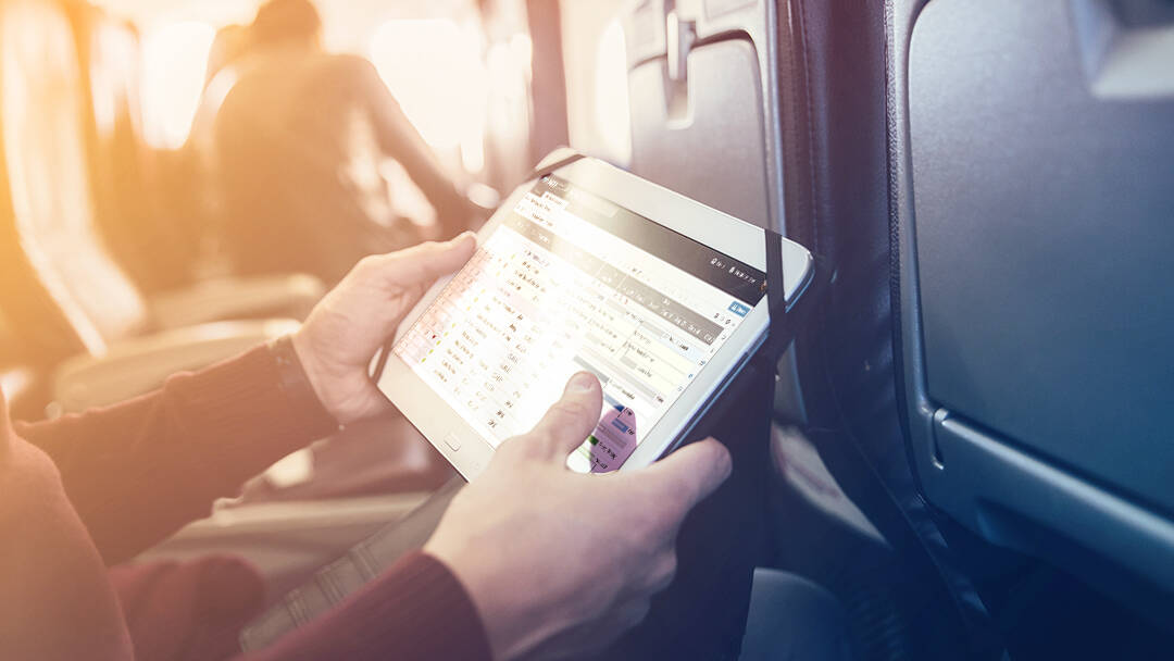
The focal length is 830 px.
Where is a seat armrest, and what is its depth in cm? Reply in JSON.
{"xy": [157, 359], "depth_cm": 90.9}
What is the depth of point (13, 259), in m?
1.144
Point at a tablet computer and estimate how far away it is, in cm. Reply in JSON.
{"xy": [586, 317], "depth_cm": 49.4}
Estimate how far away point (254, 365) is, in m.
0.630
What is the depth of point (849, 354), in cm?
51.0
